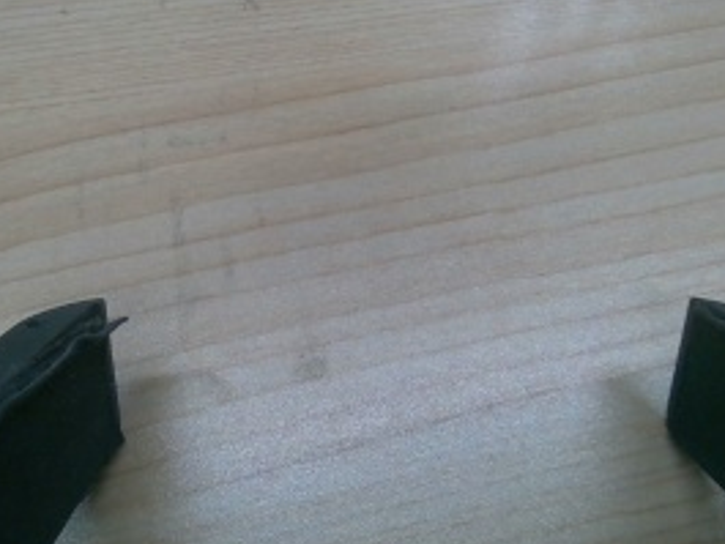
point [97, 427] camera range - 8.0 cm
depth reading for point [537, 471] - 10.0 cm
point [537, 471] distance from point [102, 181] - 10.1 cm
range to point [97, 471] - 8.7 cm
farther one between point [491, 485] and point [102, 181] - point [102, 181]
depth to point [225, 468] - 9.7 cm
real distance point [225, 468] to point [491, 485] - 4.4 cm
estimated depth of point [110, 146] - 12.6 cm
